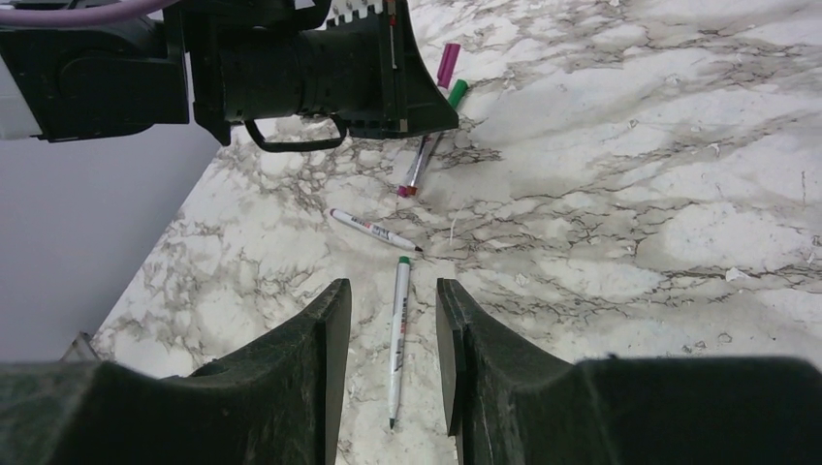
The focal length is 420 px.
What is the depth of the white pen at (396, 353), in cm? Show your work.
Physical size ~ 13.2 cm
Endpoints: (391, 428), (403, 257)
Apparent size = sqrt((403 - 391)**2 + (428 - 257)**2) = 171 px
Distance from the camera = focal length * physical size / apparent size = 420 * 13.2 / 171 = 32.4 cm
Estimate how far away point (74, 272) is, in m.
0.632
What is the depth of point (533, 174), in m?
0.338
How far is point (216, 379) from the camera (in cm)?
6.4
